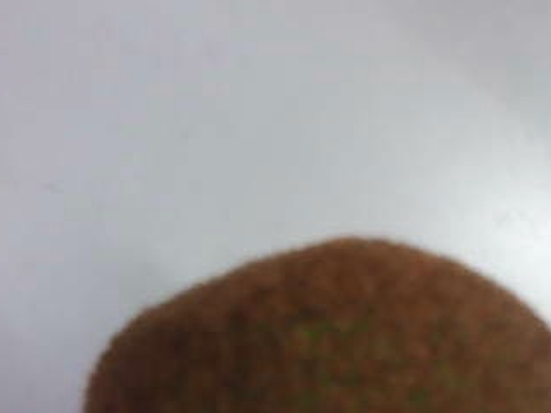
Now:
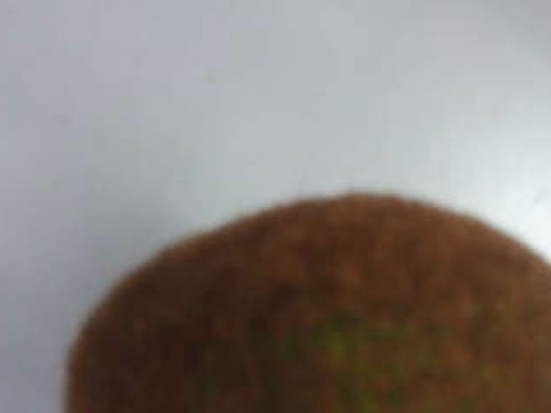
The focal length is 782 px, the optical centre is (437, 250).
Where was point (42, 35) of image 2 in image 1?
[25, 115]
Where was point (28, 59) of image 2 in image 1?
[13, 139]
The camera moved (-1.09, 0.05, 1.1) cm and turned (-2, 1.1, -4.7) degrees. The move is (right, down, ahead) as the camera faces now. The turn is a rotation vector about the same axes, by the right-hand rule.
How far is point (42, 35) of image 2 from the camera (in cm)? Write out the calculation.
Same point in image 1: (25, 115)
Lens distortion: small
With the camera's turn undone = (25, 115) rotated by (2, -1.1, 4.7) degrees = (16, 51)
Disparity in x = 16 - 42 = -26 px
Pixels from centre = 16 - 437 = -421 px
Depth = (focal length * move right - pixels from centre * move ahead) / disparity = (782 * (-1.09) - (-421) * 1.1) / (-26) = (-852.38 - (-463.1)) / (-26) = -389.28 / (-26) = 15.0 cm
